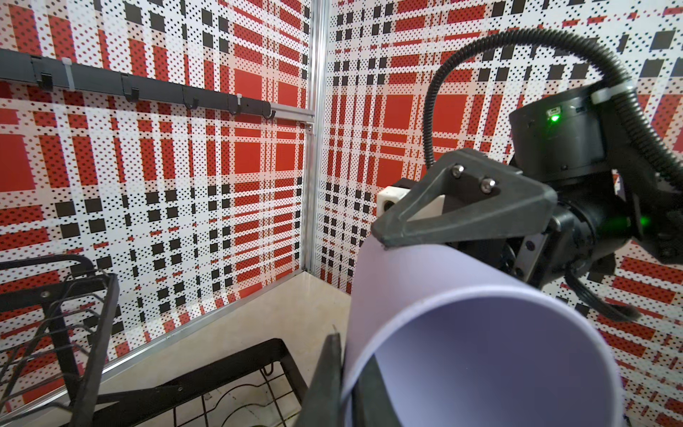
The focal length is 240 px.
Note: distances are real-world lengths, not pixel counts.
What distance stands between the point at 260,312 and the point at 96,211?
36.7 centimetres

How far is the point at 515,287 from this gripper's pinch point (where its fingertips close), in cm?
6.4

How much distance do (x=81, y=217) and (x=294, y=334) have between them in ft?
1.40

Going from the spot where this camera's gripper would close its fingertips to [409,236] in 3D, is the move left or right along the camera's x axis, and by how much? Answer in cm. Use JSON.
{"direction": "right", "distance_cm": 3.1}

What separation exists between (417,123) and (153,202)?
571 mm

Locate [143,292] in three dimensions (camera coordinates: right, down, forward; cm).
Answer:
(-41.5, 15.6, 49.1)

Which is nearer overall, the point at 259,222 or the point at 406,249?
the point at 406,249

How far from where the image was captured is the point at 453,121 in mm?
509

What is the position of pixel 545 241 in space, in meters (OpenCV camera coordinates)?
(0.117, 0.017, 0.140)

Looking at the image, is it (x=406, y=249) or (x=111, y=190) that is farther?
(x=111, y=190)

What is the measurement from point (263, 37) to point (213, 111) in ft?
0.65

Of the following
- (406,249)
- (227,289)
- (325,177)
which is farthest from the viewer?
(325,177)

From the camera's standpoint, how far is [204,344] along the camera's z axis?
491 mm

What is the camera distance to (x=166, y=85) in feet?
1.26

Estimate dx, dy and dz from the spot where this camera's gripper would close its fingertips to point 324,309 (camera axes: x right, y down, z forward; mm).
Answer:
(-55, 190, 533)

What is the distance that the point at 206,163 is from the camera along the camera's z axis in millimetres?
513

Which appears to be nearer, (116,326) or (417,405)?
(417,405)

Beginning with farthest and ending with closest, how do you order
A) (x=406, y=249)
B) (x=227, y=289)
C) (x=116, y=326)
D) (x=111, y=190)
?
(x=227, y=289) > (x=116, y=326) > (x=111, y=190) > (x=406, y=249)

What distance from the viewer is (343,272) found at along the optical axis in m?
0.77

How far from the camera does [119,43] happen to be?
358 mm

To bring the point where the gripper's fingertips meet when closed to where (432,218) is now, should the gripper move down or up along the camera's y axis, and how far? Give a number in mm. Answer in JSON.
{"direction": "up", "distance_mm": 47}

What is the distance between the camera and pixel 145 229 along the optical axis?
1.512 feet

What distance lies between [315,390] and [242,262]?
661 millimetres

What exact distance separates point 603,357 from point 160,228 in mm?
607

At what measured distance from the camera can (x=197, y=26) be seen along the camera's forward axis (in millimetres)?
431

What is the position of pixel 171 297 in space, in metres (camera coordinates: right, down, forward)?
(-0.391, 0.182, 0.540)

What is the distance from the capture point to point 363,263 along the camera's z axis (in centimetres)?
13.0
